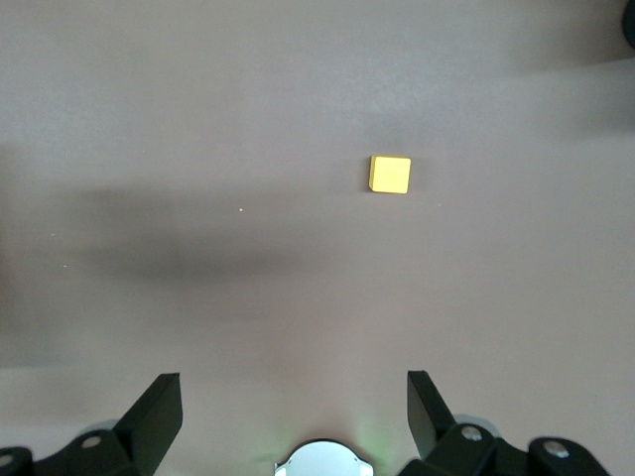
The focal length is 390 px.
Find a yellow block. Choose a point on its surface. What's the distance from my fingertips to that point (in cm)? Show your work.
Where the fingertips would meet: at (294, 379), depth ≈ 16.4 cm
Yellow block: at (389, 171), depth ≈ 54.8 cm
Forward = object depth − fingertip depth = 54.8 − 16.4 = 38.4 cm
Right of the fingertips ≈ 11.0 cm
Down from the fingertips ≈ -15.7 cm
Straight-line distance = √(forward² + right² + down²) = √(38.4² + 11.0² + (-15.7)²) = 42.9 cm
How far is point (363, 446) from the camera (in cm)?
73.2
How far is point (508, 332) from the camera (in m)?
0.67
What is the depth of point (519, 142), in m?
0.58
